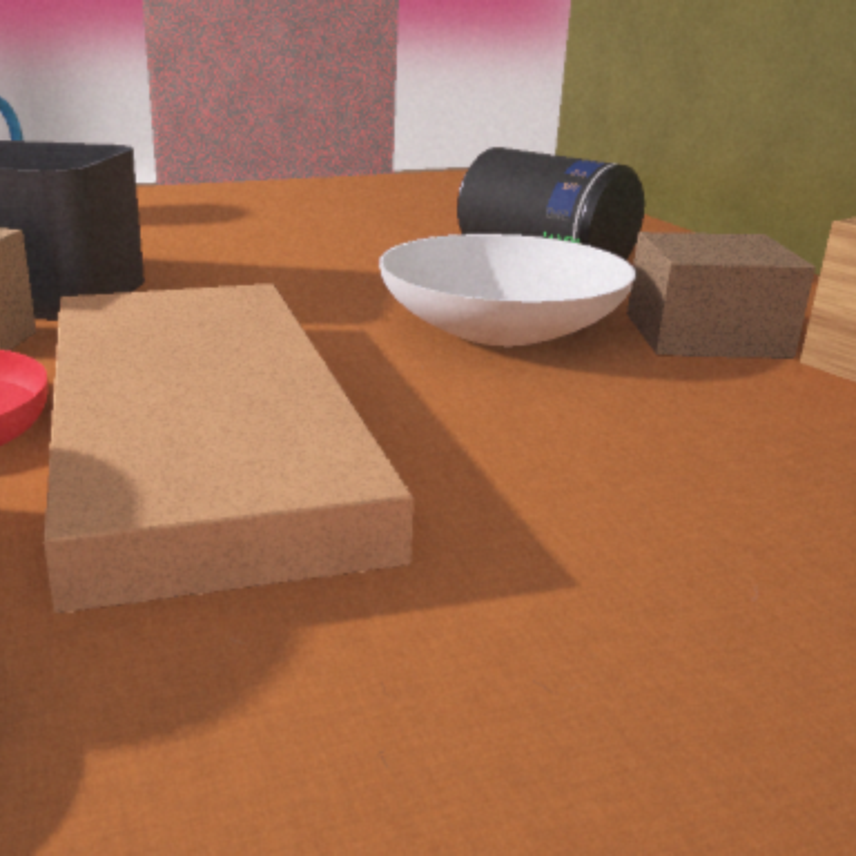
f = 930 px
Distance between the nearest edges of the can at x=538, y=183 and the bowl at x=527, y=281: 4 centimetres
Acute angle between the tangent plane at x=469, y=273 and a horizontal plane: 40 degrees
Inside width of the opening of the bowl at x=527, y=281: 14 centimetres
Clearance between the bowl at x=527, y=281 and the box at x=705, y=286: 1 centimetre
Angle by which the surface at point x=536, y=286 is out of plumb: 55 degrees
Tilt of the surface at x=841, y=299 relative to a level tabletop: 90 degrees
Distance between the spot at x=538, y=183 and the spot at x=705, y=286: 17 centimetres
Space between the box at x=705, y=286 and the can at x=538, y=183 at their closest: 6 centimetres
